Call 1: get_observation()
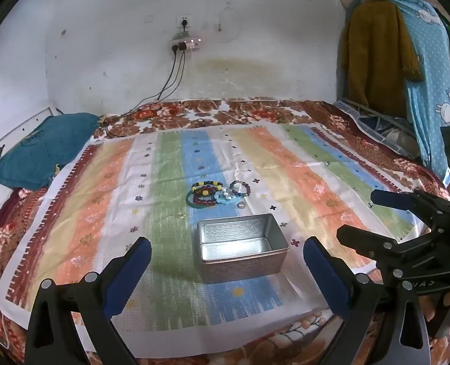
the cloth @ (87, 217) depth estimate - 15.2 inches.
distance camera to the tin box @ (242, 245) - 14.0 inches.
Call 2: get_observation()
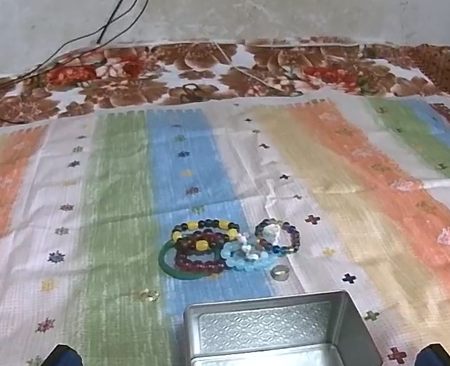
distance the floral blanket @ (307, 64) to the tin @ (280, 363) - 35.4 inches.
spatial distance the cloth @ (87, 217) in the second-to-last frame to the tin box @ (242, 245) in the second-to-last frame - 15.6 inches.
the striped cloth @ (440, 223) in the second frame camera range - 20.7 inches.
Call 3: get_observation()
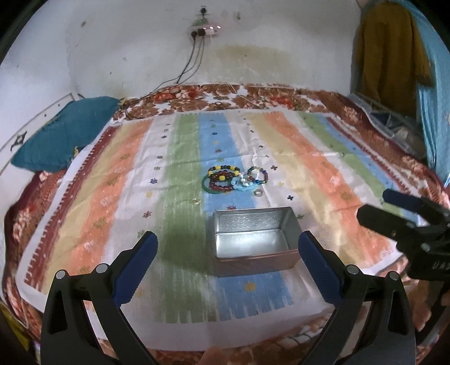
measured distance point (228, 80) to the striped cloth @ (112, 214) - 38.9 inches.
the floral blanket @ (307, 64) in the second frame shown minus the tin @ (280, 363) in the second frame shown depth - 28.9 inches.
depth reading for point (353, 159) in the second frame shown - 27.4 inches.
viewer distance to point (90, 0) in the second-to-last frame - 39.7 inches.
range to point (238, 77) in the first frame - 41.0 inches.
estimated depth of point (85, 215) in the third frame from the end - 15.4 inches.
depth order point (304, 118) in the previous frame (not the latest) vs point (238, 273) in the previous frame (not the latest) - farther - Point (304, 118) in the previous frame (not the latest).
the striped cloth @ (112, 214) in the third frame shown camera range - 13.4 inches.
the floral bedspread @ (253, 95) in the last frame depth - 35.6 inches.
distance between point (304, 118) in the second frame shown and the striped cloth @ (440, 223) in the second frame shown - 15.4 inches.
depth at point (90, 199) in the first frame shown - 17.4 inches.
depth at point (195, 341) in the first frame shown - 7.5 inches.
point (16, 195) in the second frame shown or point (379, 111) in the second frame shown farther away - Point (379, 111) in the second frame shown.
